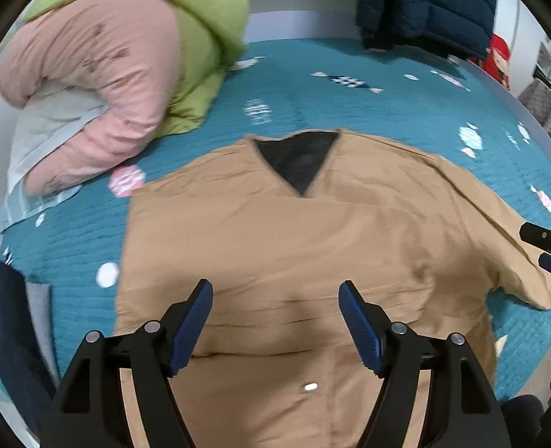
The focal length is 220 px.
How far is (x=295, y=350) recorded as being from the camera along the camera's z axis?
0.508 feet

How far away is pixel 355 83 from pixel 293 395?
1.929 ft

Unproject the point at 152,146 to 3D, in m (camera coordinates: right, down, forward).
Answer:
(-0.238, -0.151, 0.363)

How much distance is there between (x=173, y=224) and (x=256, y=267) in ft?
0.369

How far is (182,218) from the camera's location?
24.4 centimetres

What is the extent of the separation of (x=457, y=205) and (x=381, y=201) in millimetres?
113

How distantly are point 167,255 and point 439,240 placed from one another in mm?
296

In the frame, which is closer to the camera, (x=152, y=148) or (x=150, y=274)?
(x=150, y=274)

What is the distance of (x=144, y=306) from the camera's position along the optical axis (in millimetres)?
184

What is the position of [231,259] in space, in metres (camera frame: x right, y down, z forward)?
(-0.044, 0.036, 0.219)

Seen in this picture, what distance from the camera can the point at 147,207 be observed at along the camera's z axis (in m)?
0.255

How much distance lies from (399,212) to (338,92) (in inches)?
13.05

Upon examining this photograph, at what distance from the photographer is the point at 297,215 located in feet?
0.747

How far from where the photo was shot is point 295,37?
0.652 metres

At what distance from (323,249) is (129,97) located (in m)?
0.349

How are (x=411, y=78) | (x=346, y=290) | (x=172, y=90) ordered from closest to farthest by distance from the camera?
(x=346, y=290), (x=172, y=90), (x=411, y=78)

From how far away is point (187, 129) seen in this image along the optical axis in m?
0.371

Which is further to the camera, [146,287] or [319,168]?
[319,168]

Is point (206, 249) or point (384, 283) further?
point (206, 249)

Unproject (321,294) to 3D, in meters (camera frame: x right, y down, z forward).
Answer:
(0.038, 0.059, 0.177)

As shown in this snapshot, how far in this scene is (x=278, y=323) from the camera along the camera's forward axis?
6.41 inches

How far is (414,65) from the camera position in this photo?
0.534 metres

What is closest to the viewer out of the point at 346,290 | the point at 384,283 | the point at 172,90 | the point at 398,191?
the point at 346,290
